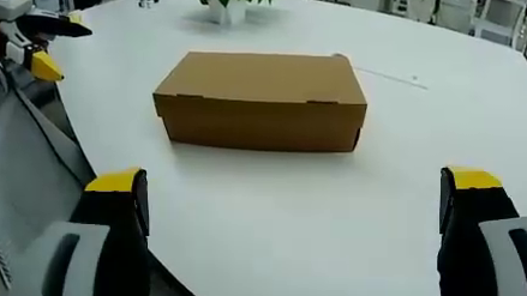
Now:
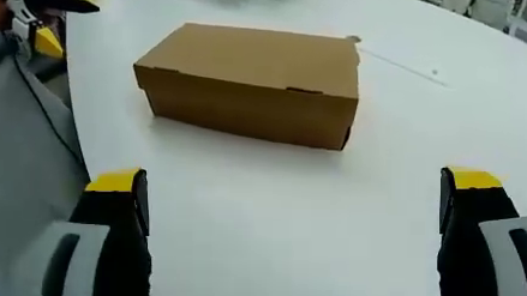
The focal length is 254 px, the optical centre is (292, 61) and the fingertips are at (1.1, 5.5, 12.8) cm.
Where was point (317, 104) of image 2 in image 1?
[331, 113]
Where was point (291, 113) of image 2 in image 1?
[306, 124]
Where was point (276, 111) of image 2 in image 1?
[292, 124]
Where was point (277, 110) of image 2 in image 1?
[294, 123]
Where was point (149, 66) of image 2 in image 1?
[171, 94]
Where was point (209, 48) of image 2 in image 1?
[223, 73]
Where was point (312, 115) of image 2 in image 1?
[326, 124]
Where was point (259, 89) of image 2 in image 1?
[281, 105]
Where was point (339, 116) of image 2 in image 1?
[350, 122]
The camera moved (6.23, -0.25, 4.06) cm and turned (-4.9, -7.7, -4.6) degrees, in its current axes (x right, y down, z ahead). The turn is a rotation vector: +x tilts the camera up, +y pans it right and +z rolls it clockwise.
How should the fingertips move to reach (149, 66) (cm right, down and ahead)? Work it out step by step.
Same point in image 1: (171, 94)
Lens distortion: too large to triangulate
Estimated depth: about 29.8 cm
Right of the camera: about -19.0 cm
Down from the camera: about 0.6 cm
From the fingertips = (right, down, depth) - fingertips = (-19.0, 0.6, 29.8) - (1.1, 5.5, 12.8) = (-20.1, -4.9, 17.0) cm
Would the fingertips close on that exact spot? no
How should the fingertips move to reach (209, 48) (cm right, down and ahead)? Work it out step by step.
Same point in image 1: (223, 73)
Lens distortion: small
With the camera's turn undone = (223, 73) rotated by (4.9, 7.7, 4.6) degrees = (259, 47)
Parallax in x = 259 - 209 = 50 px
Pixels from centre = 259 - 292 = -33 px
Depth = (focal length * move right - pixels from centre * move ahead) / parallax = (254 * 6.23 - (-33) * 4.06) / 50 = (1582.42 - (-133.98)) / 50 = 1716.4 / 50 = 34.3 cm
Right of the camera: about -11.7 cm
Down from the camera: about -1.9 cm
From the fingertips = (right, down, depth) - fingertips = (-11.7, -1.9, 34.3) - (1.1, 5.5, 12.8) = (-12.8, -7.4, 21.5) cm
Would the fingertips close on that exact spot? no
